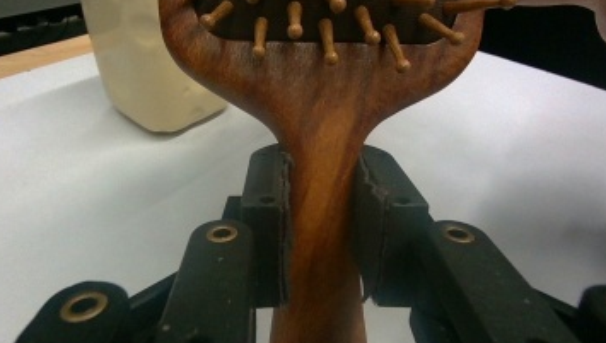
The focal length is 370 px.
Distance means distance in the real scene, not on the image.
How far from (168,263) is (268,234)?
0.148m

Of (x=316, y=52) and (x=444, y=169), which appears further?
(x=444, y=169)

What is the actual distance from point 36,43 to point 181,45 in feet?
6.829

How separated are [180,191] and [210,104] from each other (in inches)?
3.31

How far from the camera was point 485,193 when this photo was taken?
271 millimetres

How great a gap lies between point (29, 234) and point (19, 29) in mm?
2001

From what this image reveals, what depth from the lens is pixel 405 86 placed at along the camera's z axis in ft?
0.280

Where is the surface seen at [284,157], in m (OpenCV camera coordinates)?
(-0.005, -0.003, 0.088)

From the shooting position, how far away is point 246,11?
0.081m

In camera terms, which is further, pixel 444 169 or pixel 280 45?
pixel 444 169

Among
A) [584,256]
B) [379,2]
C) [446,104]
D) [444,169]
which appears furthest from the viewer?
[446,104]

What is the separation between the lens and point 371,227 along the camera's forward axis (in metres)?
0.079

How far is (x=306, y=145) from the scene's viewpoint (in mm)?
85

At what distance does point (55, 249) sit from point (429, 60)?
0.211 meters

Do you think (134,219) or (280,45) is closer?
(280,45)

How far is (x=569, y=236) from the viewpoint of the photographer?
248mm

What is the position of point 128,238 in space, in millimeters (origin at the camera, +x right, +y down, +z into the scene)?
(-101, 38, 209)

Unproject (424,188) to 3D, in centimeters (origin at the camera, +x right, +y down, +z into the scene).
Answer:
(8.5, 1.2, 26.8)

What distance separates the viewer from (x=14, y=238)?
199 mm

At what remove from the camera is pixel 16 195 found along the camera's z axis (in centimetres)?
22.2

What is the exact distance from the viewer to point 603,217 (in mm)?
265

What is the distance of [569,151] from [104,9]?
37.3cm

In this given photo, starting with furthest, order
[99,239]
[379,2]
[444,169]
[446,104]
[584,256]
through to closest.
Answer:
1. [446,104]
2. [444,169]
3. [584,256]
4. [99,239]
5. [379,2]
